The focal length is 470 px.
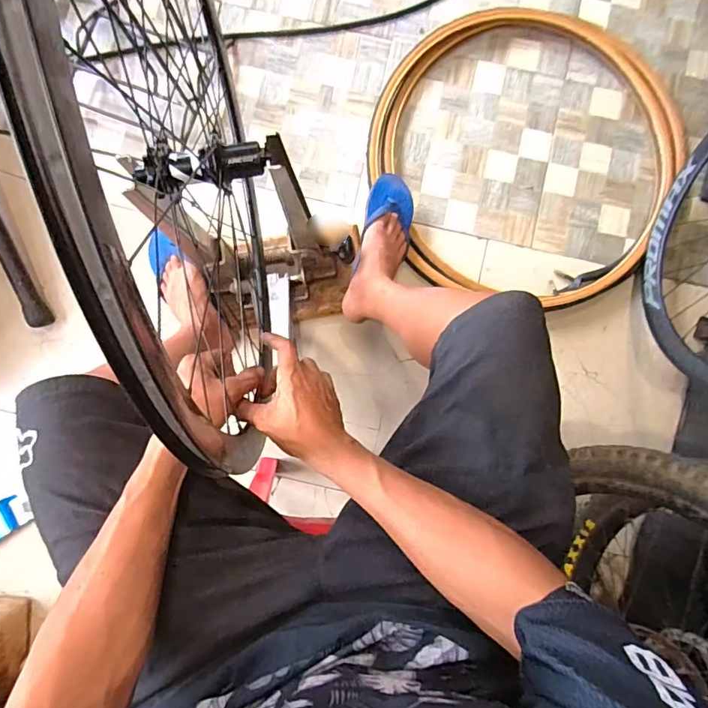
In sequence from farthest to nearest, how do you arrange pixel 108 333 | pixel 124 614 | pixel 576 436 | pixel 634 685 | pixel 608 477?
pixel 576 436
pixel 608 477
pixel 124 614
pixel 634 685
pixel 108 333

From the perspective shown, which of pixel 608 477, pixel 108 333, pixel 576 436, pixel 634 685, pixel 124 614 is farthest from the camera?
pixel 576 436

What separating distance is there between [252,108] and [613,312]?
0.909m

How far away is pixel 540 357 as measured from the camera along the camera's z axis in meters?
0.505

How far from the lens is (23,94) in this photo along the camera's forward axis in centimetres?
19.2

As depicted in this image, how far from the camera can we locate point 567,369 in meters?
1.013

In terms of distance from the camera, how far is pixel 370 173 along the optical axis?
3.271ft

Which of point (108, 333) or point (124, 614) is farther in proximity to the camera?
point (124, 614)

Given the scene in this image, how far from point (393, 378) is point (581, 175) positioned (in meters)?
0.618

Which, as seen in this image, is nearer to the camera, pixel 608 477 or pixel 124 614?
pixel 124 614

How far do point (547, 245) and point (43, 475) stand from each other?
3.258 feet

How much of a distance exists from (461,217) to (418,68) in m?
0.335

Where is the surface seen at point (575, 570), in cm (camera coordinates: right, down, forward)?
(43.3, 42.2, 91.4)

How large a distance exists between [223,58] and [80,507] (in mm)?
606

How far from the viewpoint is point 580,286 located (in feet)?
3.300

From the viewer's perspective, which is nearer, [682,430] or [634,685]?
[634,685]

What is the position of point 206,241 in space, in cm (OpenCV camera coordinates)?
(-23.3, -17.9, 73.4)

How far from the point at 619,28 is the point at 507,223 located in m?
0.539

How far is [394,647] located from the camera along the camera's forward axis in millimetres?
411

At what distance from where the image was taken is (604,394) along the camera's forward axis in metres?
1.004

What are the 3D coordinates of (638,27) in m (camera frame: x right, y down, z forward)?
(0.655, -0.752, 1.075)

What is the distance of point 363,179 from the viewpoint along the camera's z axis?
1025 millimetres

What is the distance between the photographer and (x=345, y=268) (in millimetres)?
973
